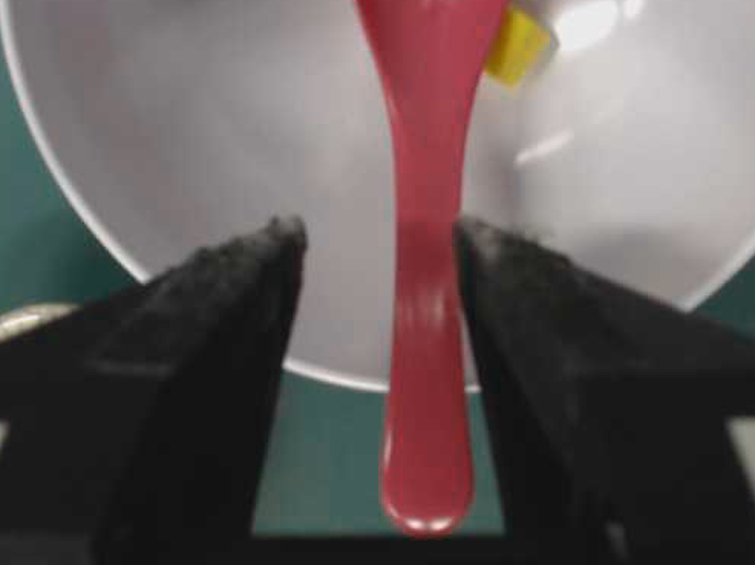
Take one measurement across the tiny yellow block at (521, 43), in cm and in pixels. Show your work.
Actual size ≈ 1.5 cm
Edges: (502, 83), (534, 19)
Size in the image = √((534 - 502)² + (83 - 19)²) = 72 px
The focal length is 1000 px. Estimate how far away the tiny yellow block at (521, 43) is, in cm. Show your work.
Distance from the camera = focal length · actual size / size in the image = 1000 · 1.5 / 72 = 20.8 cm
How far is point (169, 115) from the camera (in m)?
0.207
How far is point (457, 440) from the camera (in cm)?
17.7
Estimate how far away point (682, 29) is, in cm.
20.9
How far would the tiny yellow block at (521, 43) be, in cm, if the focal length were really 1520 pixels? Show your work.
Distance from the camera = focal length · actual size / size in the image = 1520 · 1.5 / 72 = 31.7 cm
